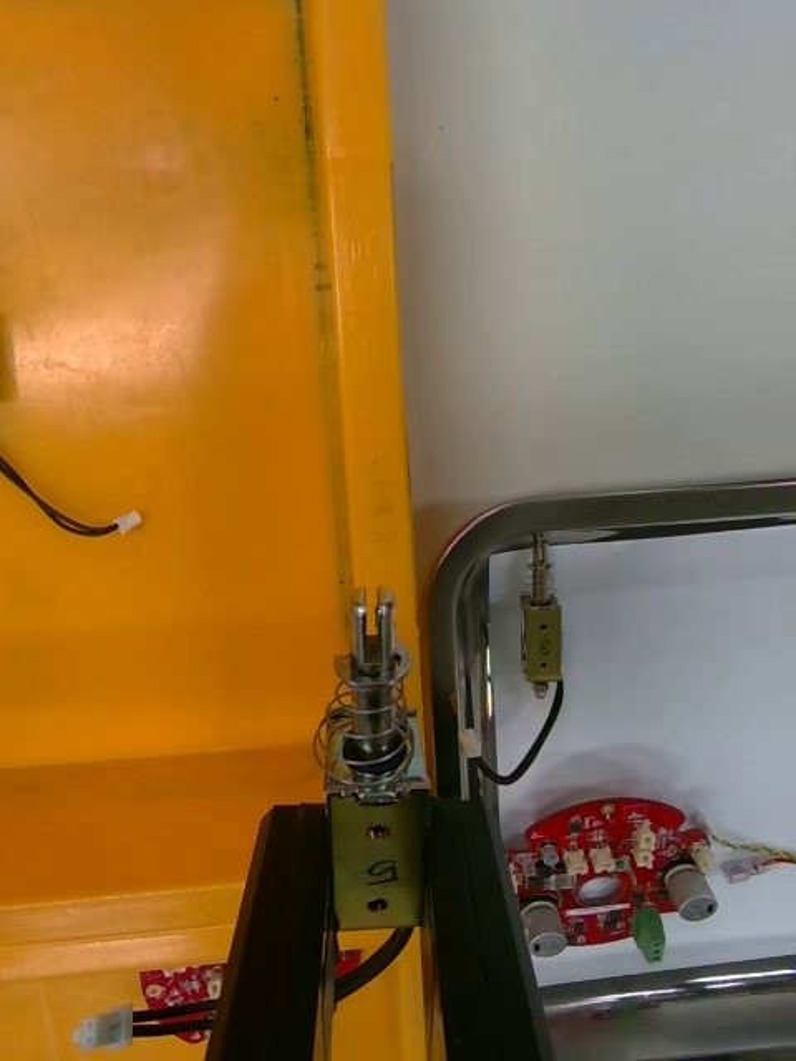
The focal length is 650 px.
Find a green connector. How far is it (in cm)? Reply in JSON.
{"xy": [647, 930], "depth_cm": 27.9}
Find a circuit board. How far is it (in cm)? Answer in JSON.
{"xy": [597, 867], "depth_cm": 26.7}
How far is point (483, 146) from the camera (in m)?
0.216
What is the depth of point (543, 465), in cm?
24.1
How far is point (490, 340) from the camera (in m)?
0.230
